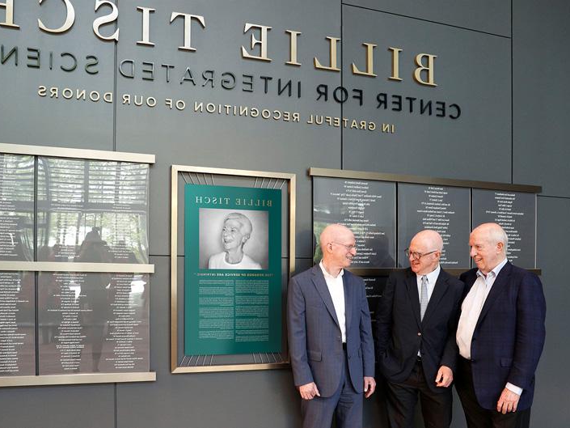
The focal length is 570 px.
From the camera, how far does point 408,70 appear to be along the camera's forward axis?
14.6 feet

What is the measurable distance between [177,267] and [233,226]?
1.51ft

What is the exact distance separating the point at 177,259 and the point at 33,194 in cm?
95

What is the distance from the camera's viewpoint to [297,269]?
3992mm

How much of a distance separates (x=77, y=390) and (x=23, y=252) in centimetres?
90

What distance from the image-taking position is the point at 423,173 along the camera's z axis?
175 inches

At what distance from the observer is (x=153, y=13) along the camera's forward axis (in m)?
3.71

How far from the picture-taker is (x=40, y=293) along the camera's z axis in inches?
132

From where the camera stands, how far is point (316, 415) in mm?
3576

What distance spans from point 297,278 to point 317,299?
187 millimetres

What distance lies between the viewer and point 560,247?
4.85 metres

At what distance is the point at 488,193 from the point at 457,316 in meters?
1.27

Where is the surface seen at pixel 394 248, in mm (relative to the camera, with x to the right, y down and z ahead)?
(811, 259, 4246)

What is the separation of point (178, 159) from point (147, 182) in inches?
10.2

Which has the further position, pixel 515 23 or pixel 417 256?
pixel 515 23

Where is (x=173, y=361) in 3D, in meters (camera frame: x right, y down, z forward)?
(-0.71, 0.94, 3.63)

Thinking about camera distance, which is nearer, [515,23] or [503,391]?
[503,391]

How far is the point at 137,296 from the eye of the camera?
355cm

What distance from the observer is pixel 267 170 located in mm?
3952

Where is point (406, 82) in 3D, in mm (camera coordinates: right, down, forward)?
(939, -1015, 4428)

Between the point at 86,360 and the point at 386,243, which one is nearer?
the point at 86,360
